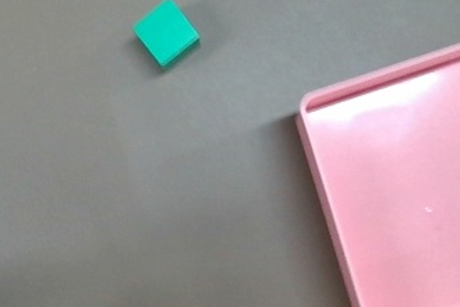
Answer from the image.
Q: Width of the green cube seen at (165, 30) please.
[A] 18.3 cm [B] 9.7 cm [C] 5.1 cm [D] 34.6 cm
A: C
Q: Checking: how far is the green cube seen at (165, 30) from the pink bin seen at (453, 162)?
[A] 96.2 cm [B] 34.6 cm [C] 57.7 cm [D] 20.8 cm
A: B
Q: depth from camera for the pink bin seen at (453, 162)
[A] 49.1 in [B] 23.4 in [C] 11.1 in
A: B
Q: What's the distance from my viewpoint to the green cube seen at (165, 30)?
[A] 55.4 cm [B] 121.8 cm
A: A
